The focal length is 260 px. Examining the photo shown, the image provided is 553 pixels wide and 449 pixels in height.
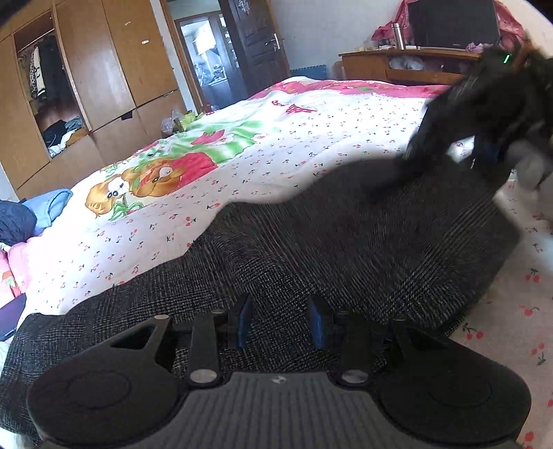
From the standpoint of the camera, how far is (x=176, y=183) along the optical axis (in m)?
0.47

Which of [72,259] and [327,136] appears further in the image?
[327,136]

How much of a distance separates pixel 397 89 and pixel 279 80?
6.263 ft

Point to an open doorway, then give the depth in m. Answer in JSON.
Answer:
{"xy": [207, 59], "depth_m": 3.005}

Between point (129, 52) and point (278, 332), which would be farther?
point (129, 52)

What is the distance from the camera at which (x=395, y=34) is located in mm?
1077

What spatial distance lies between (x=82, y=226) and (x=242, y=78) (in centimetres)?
306.5

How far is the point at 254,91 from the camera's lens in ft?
8.92

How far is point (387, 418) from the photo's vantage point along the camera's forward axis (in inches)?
1.72

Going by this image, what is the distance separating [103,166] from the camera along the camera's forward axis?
1637 mm

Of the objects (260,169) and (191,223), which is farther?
(260,169)

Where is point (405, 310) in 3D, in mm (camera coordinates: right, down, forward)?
(71, 40, 128)

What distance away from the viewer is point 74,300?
0.805 feet

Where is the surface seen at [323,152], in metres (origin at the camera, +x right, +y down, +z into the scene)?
(0.070, -0.138, 0.389)

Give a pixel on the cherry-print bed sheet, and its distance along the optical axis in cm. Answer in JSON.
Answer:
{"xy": [277, 145], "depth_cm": 47.7}

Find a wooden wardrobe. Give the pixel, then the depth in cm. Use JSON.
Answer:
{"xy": [86, 79], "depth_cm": 122.6}

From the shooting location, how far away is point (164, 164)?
54.4 cm

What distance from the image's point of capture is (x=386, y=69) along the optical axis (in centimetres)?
121.6

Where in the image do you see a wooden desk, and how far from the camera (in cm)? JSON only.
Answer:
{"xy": [415, 66], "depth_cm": 107.0}

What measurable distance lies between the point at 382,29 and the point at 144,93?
6.124 feet

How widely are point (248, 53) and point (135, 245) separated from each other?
3.00 meters
